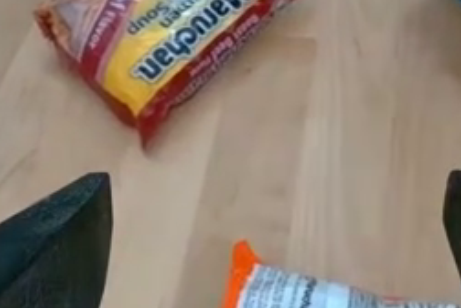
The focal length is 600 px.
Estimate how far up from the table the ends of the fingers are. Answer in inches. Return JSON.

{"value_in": 6.6}

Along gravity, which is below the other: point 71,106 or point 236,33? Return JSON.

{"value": "point 71,106"}

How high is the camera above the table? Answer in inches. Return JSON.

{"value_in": 10.5}

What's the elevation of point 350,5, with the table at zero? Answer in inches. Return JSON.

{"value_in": 0.0}

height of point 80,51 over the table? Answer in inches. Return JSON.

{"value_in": 1.2}

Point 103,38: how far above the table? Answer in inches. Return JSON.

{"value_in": 1.4}

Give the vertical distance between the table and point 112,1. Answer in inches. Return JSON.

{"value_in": 1.7}

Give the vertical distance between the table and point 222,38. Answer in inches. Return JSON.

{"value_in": 0.9}

